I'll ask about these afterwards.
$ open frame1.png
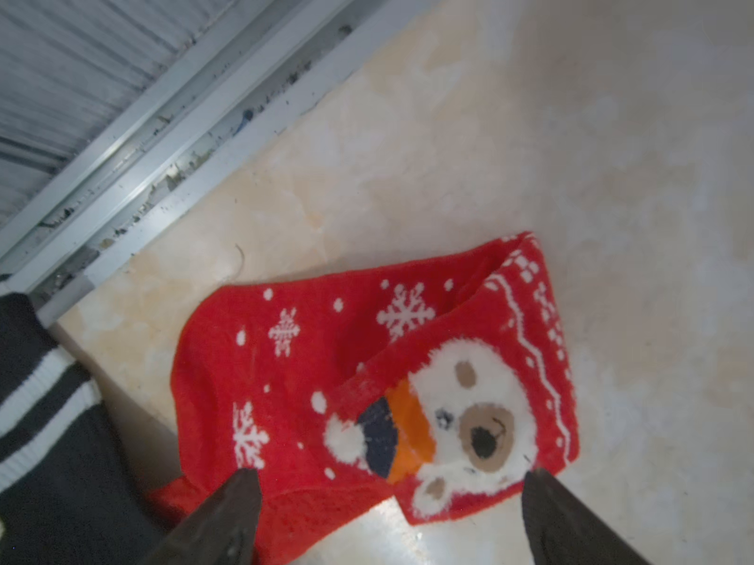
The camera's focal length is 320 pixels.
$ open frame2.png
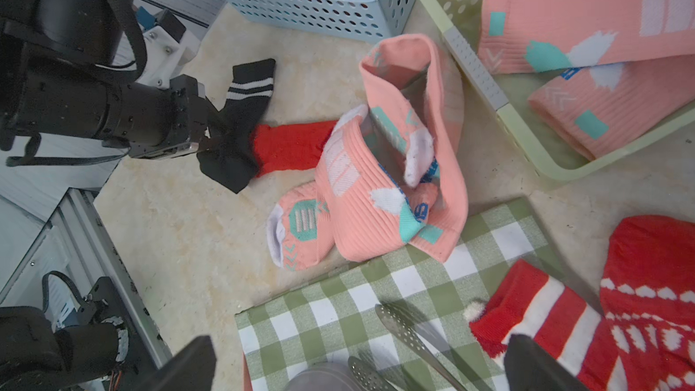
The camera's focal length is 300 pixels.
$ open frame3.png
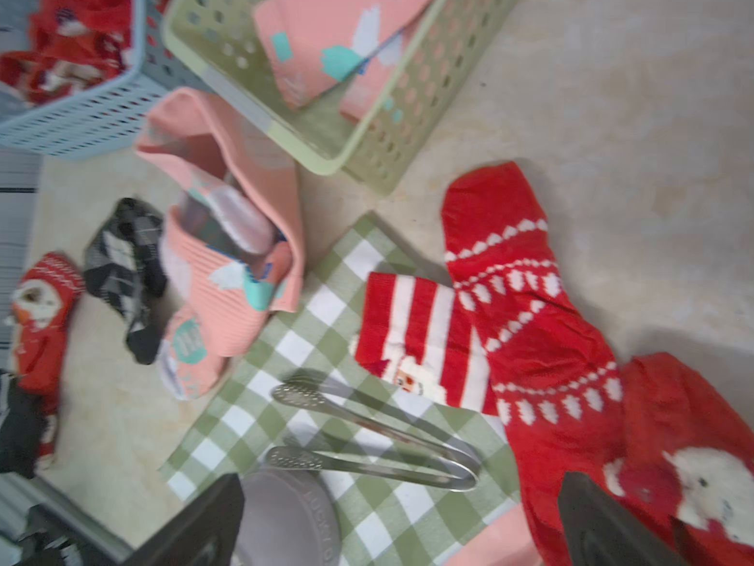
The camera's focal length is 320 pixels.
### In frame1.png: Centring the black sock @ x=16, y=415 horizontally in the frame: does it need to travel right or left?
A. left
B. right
B.

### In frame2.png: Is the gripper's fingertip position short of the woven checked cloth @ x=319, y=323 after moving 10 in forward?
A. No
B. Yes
A.

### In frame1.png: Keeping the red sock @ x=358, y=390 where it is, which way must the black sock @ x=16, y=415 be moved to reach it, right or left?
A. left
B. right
B.

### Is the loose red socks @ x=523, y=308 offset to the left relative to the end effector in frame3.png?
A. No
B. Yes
A.

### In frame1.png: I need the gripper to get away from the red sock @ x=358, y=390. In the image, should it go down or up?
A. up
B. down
B.

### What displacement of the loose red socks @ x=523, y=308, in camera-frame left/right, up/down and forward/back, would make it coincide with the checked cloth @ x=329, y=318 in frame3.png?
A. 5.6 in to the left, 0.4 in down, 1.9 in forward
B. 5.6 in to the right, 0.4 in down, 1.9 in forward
A.

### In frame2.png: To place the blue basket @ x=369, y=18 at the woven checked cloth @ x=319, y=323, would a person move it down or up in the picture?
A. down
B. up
A.

